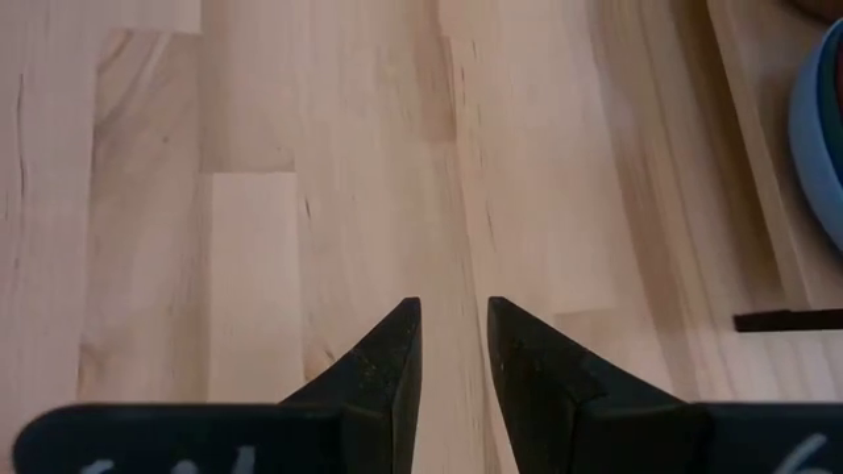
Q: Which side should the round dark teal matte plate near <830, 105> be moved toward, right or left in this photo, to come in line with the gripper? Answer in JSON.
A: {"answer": "left"}
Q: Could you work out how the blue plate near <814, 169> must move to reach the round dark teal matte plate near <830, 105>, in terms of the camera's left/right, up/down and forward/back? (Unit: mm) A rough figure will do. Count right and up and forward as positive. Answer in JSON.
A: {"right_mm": 1, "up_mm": 32, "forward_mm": -7}
